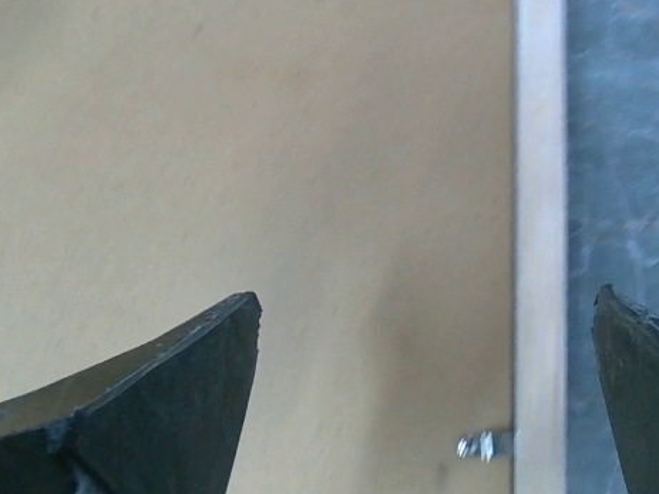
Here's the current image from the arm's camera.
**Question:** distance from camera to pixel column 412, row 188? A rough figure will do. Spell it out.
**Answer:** Twenty-two centimetres

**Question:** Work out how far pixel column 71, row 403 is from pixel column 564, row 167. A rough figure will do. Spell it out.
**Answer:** Eighteen centimetres

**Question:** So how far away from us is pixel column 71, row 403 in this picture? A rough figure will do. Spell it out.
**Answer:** Nine centimetres

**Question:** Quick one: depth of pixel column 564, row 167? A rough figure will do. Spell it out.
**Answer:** Twenty-one centimetres

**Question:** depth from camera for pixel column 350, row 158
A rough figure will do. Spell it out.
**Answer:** Twenty-three centimetres

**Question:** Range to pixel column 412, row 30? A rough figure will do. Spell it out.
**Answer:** Twenty-three centimetres

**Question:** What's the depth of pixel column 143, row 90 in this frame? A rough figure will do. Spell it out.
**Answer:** Twenty-five centimetres

